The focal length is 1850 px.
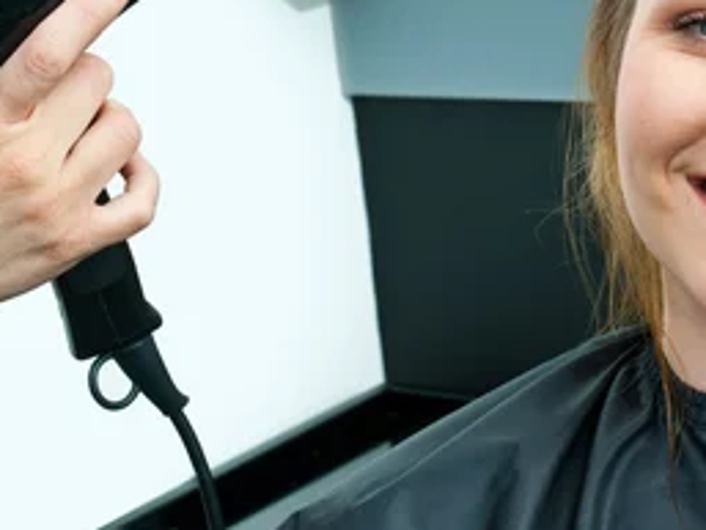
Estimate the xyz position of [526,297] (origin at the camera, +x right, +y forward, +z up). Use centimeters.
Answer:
(26, 280, -5)

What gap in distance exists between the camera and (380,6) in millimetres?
2793

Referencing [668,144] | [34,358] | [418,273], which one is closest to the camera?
[668,144]

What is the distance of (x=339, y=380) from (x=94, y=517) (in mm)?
565

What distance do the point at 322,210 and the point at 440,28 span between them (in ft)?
1.11

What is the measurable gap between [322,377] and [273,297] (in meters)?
0.19

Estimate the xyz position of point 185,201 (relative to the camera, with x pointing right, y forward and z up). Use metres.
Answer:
(-0.23, 2.58, 0.09)

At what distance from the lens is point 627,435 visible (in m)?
1.51

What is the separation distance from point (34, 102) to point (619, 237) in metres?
0.63

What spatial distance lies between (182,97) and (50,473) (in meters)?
0.54

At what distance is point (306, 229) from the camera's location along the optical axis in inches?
111

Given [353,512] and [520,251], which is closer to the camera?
[353,512]

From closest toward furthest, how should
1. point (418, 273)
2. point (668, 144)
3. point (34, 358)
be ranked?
1. point (668, 144)
2. point (34, 358)
3. point (418, 273)

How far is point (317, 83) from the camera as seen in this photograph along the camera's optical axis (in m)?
2.82

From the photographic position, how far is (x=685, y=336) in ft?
4.97

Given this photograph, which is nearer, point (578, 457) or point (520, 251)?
point (578, 457)

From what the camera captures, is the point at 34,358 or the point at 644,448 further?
the point at 34,358

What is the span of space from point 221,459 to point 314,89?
0.58 meters

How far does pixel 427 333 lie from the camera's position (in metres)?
2.95

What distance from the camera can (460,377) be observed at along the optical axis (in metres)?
2.94

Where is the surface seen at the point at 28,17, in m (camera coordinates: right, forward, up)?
(-0.21, 1.25, 0.16)

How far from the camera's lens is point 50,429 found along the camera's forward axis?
2413 mm

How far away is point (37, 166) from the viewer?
48.9 inches
